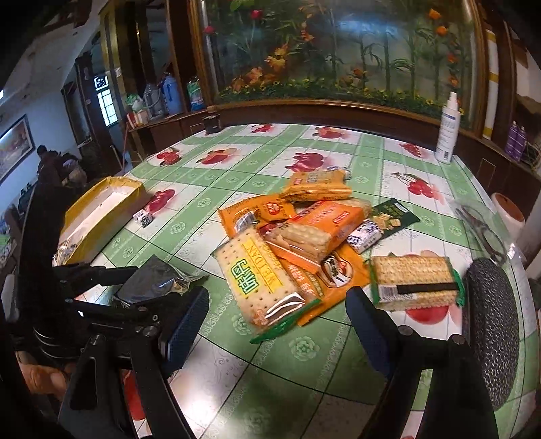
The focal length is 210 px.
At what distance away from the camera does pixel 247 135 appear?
20.18 inches

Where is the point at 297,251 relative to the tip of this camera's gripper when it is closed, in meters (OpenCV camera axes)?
(0.016, -0.021, 0.043)

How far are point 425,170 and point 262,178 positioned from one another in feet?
1.031

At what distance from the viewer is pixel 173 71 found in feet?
3.606

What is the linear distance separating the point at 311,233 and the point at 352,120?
1.078m

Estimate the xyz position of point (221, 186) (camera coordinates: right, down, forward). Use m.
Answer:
(-0.086, -0.074, 0.318)

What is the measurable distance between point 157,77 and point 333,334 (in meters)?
2.396

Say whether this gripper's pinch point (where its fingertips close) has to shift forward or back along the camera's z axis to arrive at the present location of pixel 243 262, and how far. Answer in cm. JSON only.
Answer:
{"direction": "forward", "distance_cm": 4.2}

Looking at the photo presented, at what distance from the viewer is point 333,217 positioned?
0.194 meters

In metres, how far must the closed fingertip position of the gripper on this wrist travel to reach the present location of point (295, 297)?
0.019

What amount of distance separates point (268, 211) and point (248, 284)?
96mm

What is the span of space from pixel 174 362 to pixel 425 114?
1.312 metres

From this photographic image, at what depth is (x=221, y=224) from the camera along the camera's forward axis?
251mm

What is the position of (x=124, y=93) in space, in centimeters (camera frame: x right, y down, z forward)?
(-148.6, -136.6, 127.8)

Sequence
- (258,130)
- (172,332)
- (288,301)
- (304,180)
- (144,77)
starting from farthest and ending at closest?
(144,77) → (258,130) → (304,180) → (288,301) → (172,332)

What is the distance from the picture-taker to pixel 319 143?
16.49 inches

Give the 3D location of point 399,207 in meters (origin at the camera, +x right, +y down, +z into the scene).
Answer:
(0.154, -0.031, 0.226)

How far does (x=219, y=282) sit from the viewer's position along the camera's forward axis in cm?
18.8

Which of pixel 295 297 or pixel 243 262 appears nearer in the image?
pixel 295 297

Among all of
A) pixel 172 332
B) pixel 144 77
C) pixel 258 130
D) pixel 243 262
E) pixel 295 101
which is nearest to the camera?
pixel 172 332

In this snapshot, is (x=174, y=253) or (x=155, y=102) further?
(x=155, y=102)

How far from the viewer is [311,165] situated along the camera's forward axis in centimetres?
34.3

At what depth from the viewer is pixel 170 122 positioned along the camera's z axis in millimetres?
1268

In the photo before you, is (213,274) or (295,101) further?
(295,101)

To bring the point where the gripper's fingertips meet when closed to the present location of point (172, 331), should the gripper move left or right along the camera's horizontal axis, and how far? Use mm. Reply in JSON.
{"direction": "left", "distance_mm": 44}

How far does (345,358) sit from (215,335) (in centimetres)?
10.3

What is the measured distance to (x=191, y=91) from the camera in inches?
47.24
